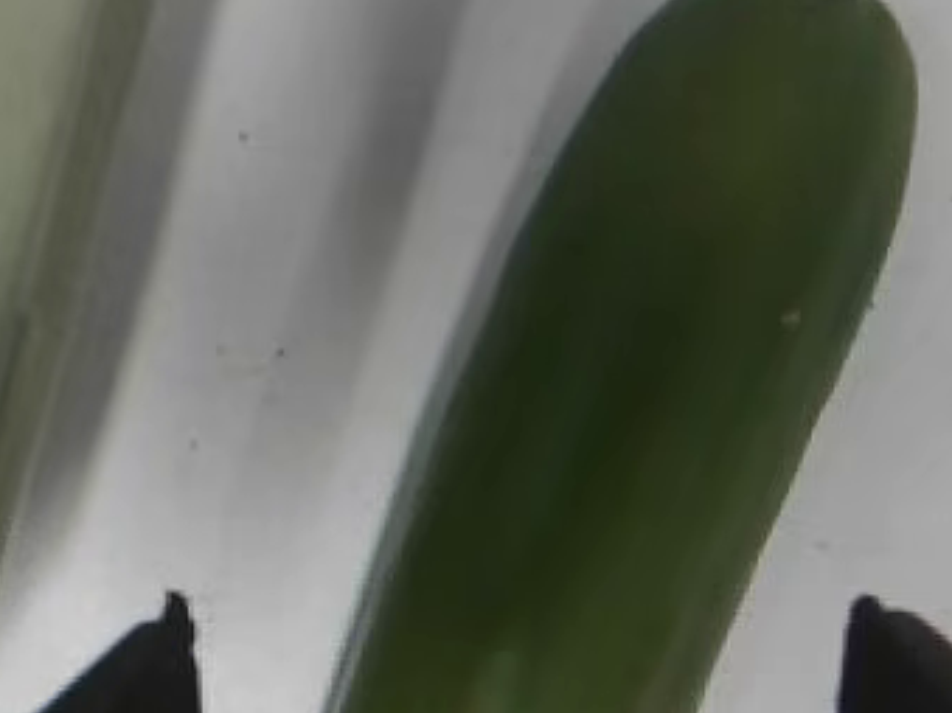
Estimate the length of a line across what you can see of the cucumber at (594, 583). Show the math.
Actual size ≈ 4.2 cm
Opposite edges: (395, 504), (726, 636)
Size in pixels = √((726 − 395)² + (636 − 504)²) = 356 px
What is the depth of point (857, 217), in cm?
15.3
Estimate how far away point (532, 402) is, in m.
0.145
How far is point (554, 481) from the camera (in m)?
0.145
